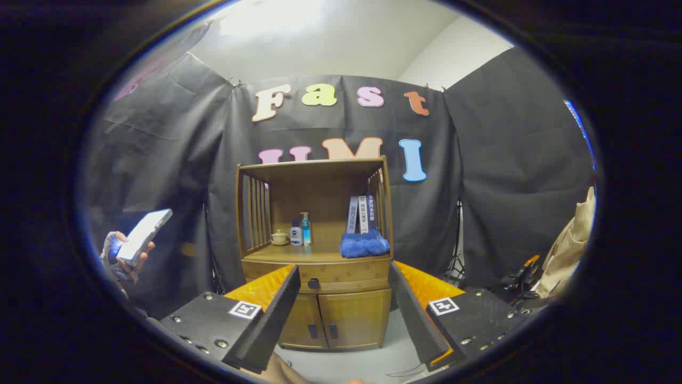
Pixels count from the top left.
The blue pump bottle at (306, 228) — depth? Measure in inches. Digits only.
33
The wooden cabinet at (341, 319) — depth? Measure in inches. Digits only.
21
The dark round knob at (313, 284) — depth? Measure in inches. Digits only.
20
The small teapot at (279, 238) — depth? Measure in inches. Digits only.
32
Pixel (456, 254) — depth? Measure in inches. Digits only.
43
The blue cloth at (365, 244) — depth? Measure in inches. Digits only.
23
